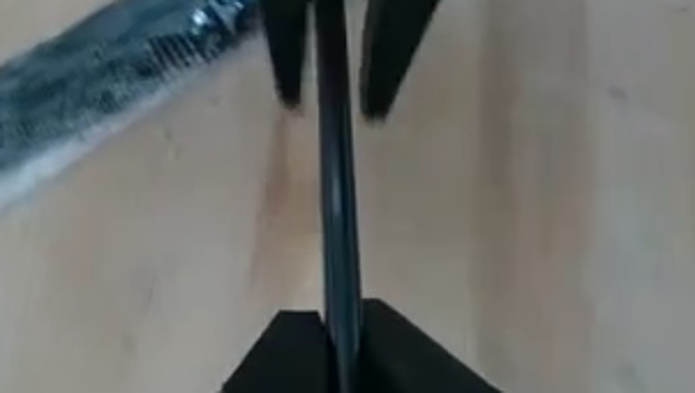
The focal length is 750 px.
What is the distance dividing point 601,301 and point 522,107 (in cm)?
4.8

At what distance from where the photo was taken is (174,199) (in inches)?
6.58

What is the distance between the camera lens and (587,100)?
0.578ft

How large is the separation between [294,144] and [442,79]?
0.038 metres

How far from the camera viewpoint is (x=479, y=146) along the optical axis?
0.562 feet

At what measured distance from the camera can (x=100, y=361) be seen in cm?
15.0

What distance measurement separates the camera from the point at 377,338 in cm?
9.2

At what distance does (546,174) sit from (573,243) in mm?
17

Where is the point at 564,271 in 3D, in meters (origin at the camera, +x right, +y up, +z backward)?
(0.044, -0.015, -0.157)

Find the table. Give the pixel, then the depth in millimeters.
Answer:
[679, 234], 161 millimeters

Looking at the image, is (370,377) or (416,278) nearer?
(370,377)

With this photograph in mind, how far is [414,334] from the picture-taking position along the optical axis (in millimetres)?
94

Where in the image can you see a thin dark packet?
[335, 211]

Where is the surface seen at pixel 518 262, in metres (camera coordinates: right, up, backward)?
(0.035, -0.014, -0.158)

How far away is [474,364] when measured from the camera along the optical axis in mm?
149

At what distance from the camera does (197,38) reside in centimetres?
18.7

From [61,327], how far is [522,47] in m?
0.124

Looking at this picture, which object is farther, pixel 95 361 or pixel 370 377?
pixel 95 361

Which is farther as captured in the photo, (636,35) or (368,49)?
(636,35)
